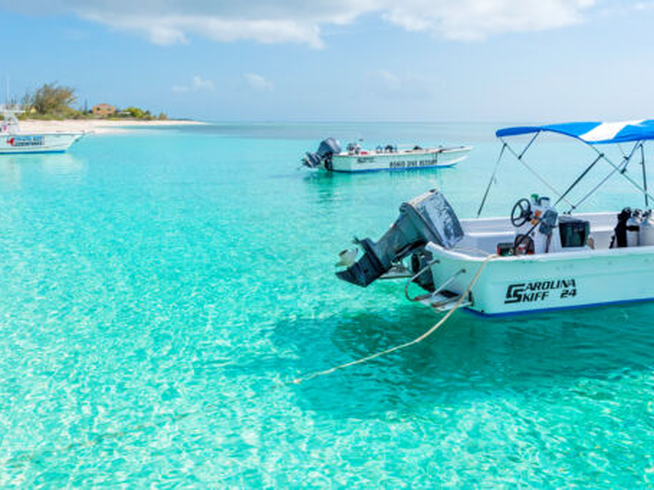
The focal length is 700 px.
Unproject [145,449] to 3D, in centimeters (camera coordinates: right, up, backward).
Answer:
(-150, -170, -590)

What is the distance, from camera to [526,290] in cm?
824

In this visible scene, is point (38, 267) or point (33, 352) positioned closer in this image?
point (33, 352)

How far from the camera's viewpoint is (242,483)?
535 cm

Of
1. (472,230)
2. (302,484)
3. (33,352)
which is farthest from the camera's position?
(472,230)

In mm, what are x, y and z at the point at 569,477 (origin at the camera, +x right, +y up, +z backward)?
(1879, -1797, -5321)

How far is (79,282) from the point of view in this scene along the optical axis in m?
11.4

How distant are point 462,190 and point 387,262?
1935 centimetres

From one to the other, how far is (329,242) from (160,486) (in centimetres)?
1006

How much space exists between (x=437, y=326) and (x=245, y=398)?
2.52m

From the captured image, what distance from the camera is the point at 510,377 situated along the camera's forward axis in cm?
725

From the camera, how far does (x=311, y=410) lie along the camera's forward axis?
6629mm

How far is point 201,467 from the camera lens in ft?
18.3

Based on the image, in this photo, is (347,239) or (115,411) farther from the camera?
(347,239)

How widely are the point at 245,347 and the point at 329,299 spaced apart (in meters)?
2.24

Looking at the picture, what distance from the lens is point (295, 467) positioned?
5.60 m

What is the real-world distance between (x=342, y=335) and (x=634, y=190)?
2135cm

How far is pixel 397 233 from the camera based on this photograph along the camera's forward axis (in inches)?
347

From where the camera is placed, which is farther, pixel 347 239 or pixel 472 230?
pixel 347 239

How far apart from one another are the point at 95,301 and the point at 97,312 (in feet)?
2.05

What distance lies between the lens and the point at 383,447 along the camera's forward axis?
19.3 ft

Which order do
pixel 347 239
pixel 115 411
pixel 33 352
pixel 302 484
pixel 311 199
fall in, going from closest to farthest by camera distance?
pixel 302 484 → pixel 115 411 → pixel 33 352 → pixel 347 239 → pixel 311 199

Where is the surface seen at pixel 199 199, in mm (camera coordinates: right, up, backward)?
(-4209, 1523, -23365)
